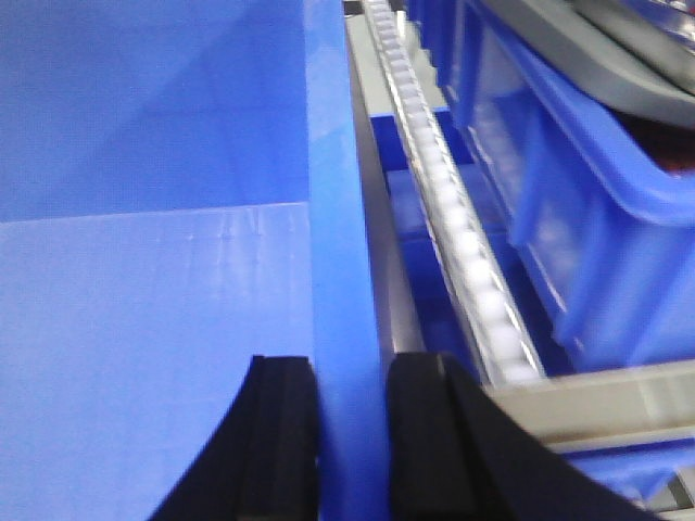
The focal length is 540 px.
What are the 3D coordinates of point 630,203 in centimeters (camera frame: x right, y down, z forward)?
(12.0, -1.7, 22.7)

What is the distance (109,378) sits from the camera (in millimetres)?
273

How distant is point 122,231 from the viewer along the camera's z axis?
32.7 centimetres

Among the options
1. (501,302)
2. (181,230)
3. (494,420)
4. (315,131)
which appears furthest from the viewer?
(501,302)

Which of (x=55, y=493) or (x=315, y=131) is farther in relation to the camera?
(x=55, y=493)

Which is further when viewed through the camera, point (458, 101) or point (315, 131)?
point (458, 101)

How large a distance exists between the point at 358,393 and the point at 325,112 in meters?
0.092

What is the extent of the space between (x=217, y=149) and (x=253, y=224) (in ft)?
0.224

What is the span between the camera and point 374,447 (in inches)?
3.86

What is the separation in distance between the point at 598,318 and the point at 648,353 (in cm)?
3.9

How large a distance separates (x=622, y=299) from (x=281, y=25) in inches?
9.30

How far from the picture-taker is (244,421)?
89mm

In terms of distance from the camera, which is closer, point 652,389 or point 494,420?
point 494,420

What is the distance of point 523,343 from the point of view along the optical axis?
396 millimetres

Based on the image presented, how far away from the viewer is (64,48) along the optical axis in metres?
0.270

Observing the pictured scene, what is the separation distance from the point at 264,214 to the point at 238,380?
0.117 metres

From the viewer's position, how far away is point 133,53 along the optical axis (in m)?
0.270

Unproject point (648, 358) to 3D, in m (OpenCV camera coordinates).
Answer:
(0.187, 0.071, 0.333)

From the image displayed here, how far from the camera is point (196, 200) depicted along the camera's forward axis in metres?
0.318

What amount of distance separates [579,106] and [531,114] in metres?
0.091

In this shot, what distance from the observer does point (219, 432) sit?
87mm

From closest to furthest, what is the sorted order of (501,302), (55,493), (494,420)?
(494,420) < (55,493) < (501,302)

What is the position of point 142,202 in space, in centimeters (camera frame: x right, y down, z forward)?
(-11.9, -2.4, 31.7)
